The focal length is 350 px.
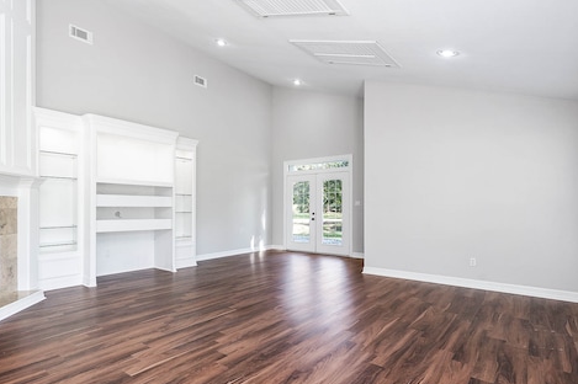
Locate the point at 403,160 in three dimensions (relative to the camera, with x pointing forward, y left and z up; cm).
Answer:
(574, -178, 48)

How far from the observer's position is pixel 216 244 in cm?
733

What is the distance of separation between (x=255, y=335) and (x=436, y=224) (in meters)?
3.53

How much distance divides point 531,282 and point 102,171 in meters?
6.27

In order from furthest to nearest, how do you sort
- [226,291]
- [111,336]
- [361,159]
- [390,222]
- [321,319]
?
[361,159] → [390,222] → [226,291] → [321,319] → [111,336]

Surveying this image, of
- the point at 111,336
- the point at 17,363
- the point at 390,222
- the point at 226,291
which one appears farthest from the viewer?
the point at 390,222

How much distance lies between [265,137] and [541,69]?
5.90m

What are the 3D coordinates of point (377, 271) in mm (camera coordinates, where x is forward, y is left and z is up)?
(5830, -1431, -1308)

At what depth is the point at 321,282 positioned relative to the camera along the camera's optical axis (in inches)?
205

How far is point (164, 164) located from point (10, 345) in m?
3.71

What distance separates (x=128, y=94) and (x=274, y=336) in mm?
4594

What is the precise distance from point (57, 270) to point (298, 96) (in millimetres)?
6333

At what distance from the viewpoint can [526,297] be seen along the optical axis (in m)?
4.68

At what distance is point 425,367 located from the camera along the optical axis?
255 centimetres

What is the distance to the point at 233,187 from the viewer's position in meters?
7.80

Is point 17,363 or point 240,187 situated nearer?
point 17,363

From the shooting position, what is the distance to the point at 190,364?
8.00 feet

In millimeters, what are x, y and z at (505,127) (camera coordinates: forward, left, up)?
(4987, -2878, 850)

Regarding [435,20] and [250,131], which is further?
[250,131]

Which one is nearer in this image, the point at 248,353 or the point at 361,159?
the point at 248,353

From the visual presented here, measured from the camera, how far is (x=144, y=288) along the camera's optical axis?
461cm

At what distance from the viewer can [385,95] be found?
19.5 ft

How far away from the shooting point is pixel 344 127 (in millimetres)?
8171
